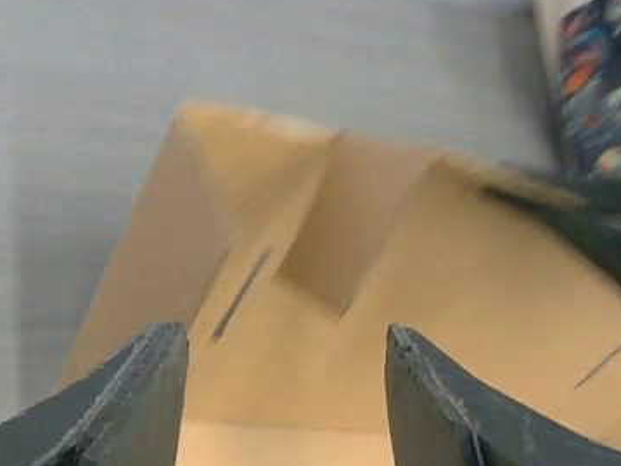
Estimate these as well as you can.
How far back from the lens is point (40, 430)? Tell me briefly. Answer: Approximately 3.3 inches.
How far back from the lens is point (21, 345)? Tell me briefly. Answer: Approximately 13.4 inches.
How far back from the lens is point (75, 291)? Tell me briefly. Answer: Approximately 14.4 inches.
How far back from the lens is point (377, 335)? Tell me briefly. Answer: Approximately 13.0 inches.
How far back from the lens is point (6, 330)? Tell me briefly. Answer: Approximately 13.4 inches.
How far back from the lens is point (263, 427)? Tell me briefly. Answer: Approximately 14.9 inches.
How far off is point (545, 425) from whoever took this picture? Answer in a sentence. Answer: That's 3.5 inches.
